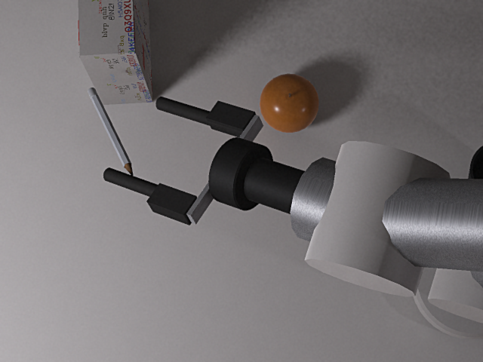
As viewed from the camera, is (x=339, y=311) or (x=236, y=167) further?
(x=339, y=311)

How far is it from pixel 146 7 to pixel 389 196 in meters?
0.538

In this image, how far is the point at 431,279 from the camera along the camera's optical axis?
4.931 ft

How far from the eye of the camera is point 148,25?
5.204 feet

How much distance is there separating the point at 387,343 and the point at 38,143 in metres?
0.485

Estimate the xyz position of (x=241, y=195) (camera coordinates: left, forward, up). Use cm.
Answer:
(0.0, 125.3, -1.4)

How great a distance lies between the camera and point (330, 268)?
1179mm

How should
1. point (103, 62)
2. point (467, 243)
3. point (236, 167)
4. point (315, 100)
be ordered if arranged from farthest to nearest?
point (315, 100), point (103, 62), point (236, 167), point (467, 243)

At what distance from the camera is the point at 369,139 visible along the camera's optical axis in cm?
157.2

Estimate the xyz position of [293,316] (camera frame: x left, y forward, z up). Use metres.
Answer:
(-0.062, 1.533, -0.160)

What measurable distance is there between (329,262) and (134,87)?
45.9 cm

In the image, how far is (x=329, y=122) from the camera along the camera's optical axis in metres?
1.577

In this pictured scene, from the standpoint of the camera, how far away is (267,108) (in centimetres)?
152.7

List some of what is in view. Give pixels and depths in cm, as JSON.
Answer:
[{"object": "pencil", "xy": [110, 130], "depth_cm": 136.0}]

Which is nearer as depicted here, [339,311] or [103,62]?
[103,62]

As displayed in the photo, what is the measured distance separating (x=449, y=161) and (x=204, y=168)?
0.295 metres

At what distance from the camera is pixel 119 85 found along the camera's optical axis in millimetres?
1505

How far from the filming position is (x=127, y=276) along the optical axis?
1.546 meters
